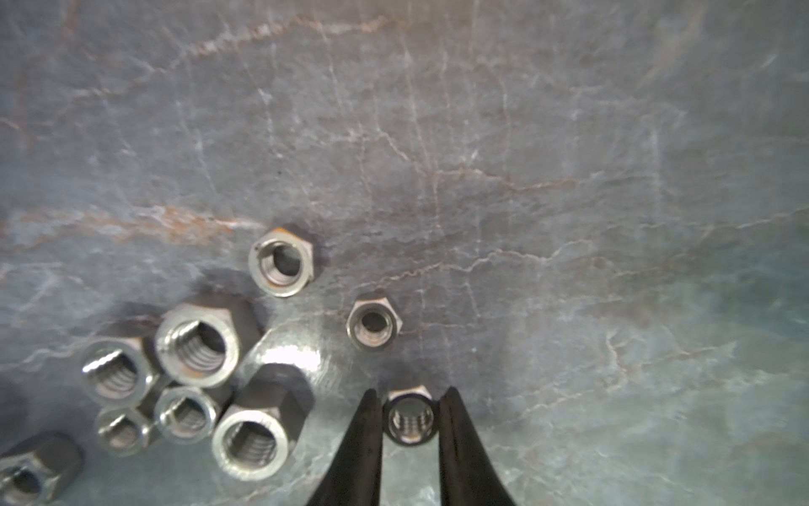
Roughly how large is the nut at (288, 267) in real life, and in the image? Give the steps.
Actual span ≈ 2.0 cm
Endpoints: (250, 248), (312, 279)
Span in the image = √((312 − 250)² + (279 − 248)²) = 69 px
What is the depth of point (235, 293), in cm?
9.2
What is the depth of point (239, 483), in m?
0.10
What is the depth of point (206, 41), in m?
0.08
